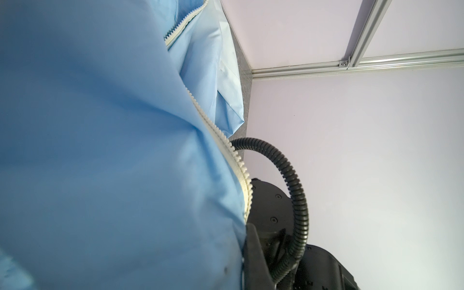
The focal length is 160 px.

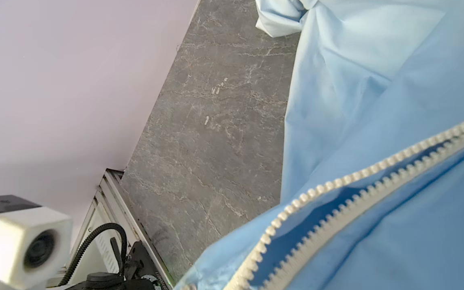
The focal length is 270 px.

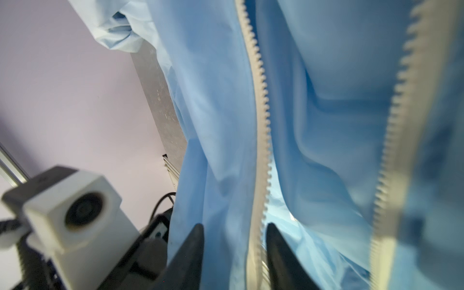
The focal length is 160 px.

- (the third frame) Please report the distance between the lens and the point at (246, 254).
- 78 millimetres
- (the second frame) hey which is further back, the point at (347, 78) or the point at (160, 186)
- The point at (160, 186)
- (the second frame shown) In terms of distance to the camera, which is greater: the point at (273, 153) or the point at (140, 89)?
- The point at (140, 89)
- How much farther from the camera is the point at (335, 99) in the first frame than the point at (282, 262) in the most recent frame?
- 584 millimetres
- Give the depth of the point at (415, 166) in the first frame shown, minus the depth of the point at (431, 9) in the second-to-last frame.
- 294 millimetres
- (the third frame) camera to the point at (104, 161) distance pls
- 594 millimetres
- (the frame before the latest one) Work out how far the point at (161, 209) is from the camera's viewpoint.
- 478 millimetres
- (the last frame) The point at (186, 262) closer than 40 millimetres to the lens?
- No
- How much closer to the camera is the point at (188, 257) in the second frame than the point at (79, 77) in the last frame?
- 81 millimetres
